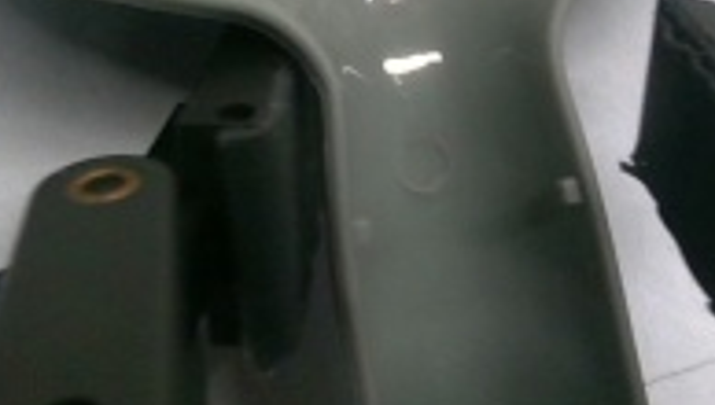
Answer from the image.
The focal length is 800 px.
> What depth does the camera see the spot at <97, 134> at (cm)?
10.7 cm
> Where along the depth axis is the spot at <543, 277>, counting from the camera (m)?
0.091 m
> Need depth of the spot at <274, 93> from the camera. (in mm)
81 mm
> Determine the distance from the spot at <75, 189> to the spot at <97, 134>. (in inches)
1.3 in
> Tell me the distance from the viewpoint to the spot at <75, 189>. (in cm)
7.6 cm
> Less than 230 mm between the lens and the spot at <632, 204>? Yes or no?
Yes
